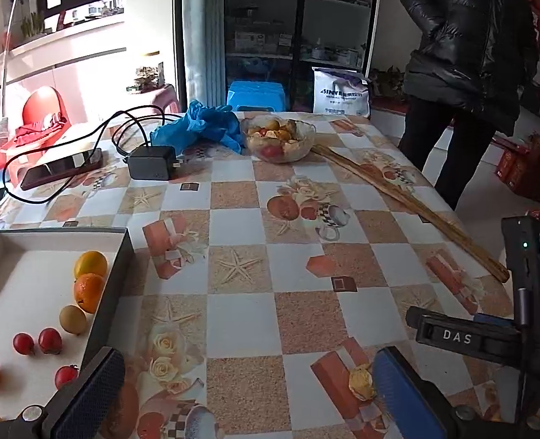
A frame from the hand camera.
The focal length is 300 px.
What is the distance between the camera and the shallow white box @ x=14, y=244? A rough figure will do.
11 in
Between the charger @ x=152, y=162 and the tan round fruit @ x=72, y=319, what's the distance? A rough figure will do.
10 in
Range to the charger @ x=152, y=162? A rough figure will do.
15 in
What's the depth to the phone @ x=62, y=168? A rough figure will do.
17 in
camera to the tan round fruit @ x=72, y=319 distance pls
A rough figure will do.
8 in
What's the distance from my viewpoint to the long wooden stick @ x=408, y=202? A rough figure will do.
16 in
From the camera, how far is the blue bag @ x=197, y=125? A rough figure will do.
18 in
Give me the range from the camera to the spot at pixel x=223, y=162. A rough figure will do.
18 in
